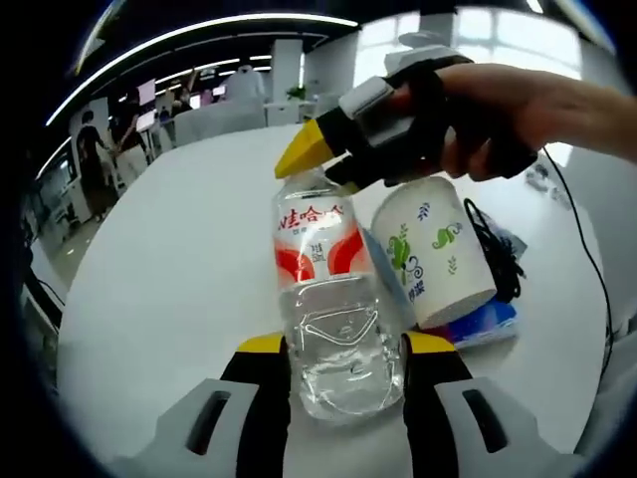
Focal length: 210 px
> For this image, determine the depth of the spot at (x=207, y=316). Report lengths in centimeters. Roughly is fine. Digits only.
14
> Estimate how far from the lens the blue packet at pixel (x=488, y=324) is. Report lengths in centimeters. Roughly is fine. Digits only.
11
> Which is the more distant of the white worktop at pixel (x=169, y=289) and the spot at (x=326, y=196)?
white worktop at pixel (x=169, y=289)
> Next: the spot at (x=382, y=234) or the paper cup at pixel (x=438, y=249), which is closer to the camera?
paper cup at pixel (x=438, y=249)
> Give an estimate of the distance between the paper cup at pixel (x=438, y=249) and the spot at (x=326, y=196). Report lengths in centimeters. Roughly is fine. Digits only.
7
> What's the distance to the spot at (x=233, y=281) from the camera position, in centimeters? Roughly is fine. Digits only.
17
